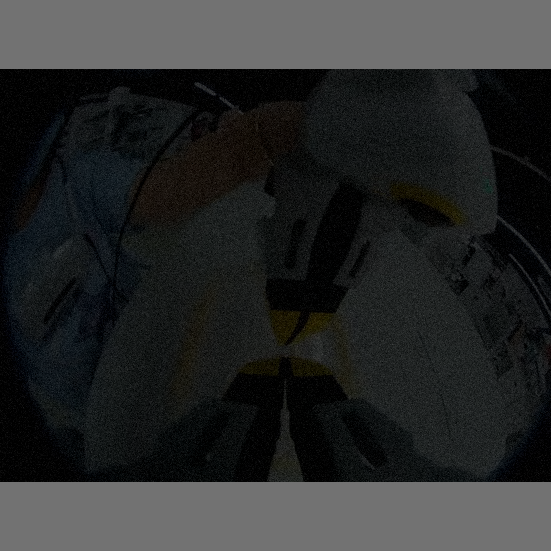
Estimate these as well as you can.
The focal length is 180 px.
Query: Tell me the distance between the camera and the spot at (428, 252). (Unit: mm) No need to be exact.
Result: It's roughly 2164 mm from the lens.
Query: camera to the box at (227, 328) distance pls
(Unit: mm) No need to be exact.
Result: Somewhere near 223 mm.
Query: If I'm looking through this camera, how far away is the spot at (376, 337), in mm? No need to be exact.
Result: The camera is 286 mm from the spot at (376, 337).
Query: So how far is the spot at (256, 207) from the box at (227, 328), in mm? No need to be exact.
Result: It's about 453 mm.
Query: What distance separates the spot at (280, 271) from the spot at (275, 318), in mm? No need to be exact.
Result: They're about 34 mm apart.
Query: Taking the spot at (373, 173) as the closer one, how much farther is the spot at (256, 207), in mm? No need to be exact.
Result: Looks like 521 mm.
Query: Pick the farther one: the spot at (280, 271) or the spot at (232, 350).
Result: My answer is the spot at (232, 350).
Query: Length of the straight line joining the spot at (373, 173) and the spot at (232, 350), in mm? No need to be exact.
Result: It comes to 218 mm.
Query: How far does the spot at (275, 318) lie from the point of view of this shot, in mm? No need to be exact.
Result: The spot at (275, 318) sits about 113 mm away.
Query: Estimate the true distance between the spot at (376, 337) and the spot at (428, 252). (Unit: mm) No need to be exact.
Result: Straight line: 2825 mm.
